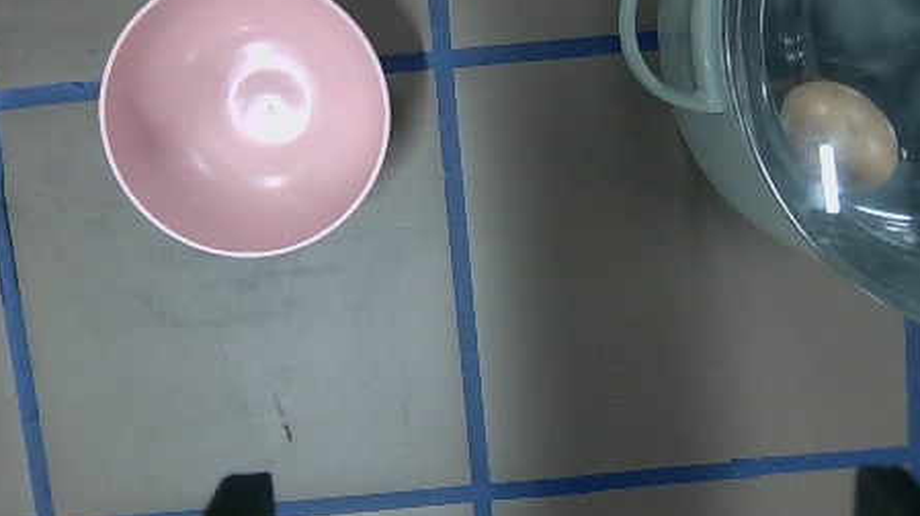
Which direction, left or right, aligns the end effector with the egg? right
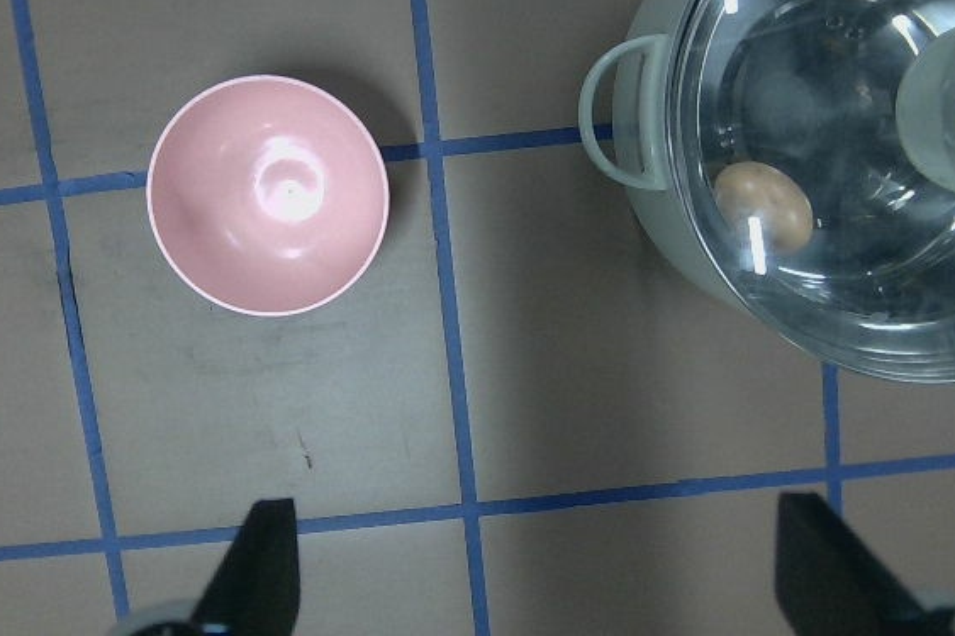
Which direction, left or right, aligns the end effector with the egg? right
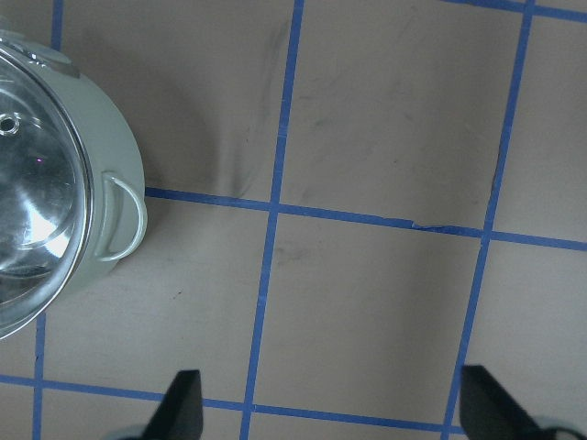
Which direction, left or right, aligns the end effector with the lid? left
